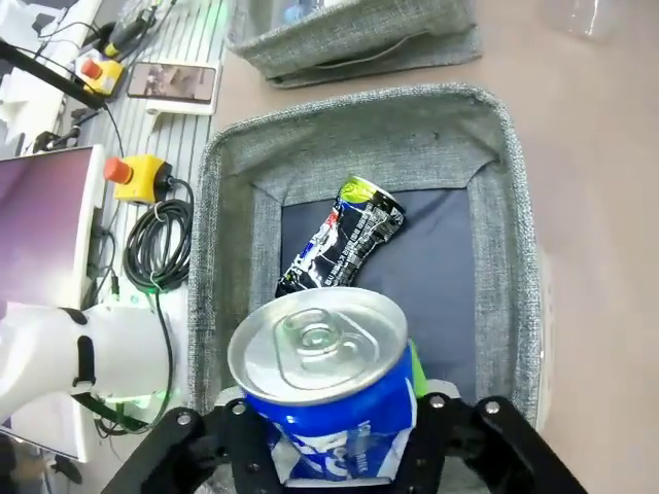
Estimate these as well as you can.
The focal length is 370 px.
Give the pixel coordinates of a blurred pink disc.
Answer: Not in view.
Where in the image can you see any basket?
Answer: <232, 206>
